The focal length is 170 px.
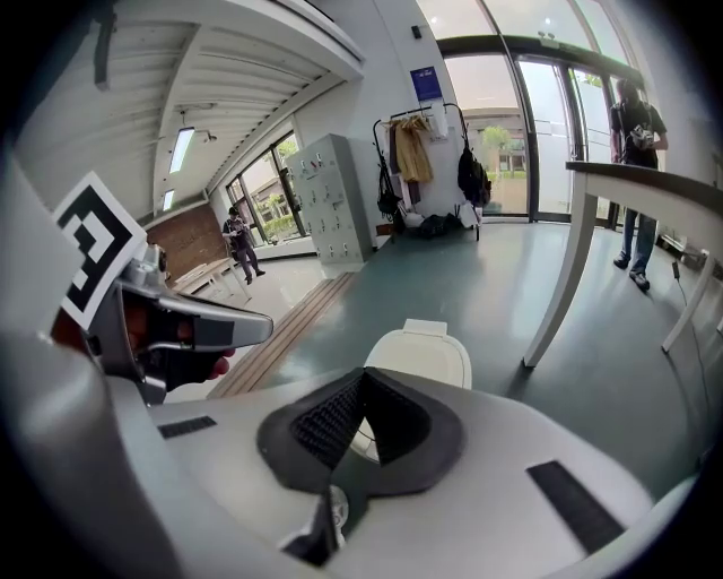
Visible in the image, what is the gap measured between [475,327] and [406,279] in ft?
2.192

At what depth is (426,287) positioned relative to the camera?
1.200m

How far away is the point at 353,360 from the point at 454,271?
104.4cm

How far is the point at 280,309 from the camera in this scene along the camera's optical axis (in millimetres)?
2064

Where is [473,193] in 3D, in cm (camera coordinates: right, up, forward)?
(122.6, 101.7, 156.3)

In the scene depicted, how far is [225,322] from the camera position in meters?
0.107

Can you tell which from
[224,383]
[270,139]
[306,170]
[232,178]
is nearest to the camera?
[224,383]

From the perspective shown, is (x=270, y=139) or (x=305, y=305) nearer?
(x=305, y=305)

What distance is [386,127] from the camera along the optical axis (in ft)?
4.915

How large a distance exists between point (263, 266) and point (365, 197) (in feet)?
11.100

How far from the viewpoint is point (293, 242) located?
12.310ft

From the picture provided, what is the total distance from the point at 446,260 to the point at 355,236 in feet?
4.596

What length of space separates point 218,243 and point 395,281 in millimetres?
6655

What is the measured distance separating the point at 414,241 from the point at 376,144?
4.320 feet

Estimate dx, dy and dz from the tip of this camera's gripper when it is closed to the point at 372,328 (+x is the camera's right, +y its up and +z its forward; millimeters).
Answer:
(60, -202, 885)

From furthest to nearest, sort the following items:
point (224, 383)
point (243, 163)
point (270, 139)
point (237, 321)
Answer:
1. point (243, 163)
2. point (270, 139)
3. point (224, 383)
4. point (237, 321)

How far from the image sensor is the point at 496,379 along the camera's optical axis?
21.83 inches

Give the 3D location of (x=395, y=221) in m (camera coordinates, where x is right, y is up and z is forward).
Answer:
(0.423, 0.837, 2.109)

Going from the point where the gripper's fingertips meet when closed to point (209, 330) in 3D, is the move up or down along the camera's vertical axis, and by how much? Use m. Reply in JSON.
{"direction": "up", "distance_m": 0.021}

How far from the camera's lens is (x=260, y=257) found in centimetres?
466.5

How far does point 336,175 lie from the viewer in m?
2.015

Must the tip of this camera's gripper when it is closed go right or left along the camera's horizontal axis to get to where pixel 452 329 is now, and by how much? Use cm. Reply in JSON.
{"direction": "right", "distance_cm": 48.6}

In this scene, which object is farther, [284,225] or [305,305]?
[284,225]

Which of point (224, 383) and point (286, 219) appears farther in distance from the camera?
point (286, 219)

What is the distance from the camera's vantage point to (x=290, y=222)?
378.5cm

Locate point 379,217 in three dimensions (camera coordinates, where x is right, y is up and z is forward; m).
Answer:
(0.245, 1.064, 2.556)

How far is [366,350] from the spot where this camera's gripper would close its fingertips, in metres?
0.809
